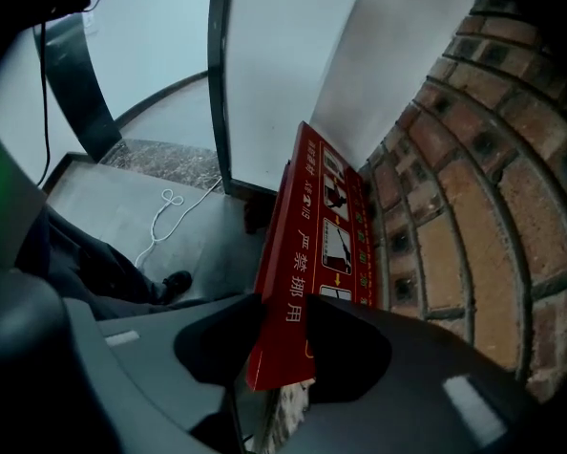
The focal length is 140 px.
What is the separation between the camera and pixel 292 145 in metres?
0.550

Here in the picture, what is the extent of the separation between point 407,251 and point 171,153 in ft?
5.102

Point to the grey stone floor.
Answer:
(125,203)

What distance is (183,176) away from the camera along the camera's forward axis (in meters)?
0.912

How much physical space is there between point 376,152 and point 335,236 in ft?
0.927

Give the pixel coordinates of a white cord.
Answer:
(170, 202)

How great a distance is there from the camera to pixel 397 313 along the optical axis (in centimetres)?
15.9

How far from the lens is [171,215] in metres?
0.778

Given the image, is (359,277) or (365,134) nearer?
(359,277)

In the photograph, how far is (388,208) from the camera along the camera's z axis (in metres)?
0.235

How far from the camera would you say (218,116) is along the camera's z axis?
458 mm

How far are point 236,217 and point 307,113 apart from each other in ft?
2.226

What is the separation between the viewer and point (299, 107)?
404mm

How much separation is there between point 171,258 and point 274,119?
2.793ft

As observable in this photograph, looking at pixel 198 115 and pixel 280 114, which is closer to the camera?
pixel 280 114

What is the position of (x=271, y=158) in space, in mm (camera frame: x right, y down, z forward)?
(-56, -319, 631)

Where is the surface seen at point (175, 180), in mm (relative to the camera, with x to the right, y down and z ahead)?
(-790, -337, 885)

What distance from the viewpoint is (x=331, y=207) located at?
0.200 meters

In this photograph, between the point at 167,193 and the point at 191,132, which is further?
the point at 191,132
